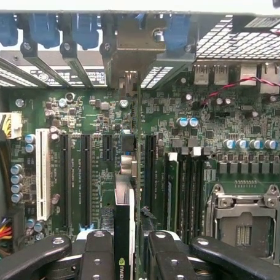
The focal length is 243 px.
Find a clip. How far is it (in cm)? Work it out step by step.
Location: (44, 28)
Edge pixels: (30, 31), (58, 31)
Apparent size = 58 - 30 = 28 px
Real size ~ 1.3 cm
Distance from the camera = focal length * real size / apparent size = 243 * 1.3 / 28 = 11.3 cm
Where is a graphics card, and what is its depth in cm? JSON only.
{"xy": [123, 226], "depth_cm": 12.4}
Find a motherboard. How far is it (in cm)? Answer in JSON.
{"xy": [102, 122], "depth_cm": 23.4}
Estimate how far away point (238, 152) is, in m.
0.234
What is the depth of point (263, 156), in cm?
23.4
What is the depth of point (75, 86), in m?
0.226
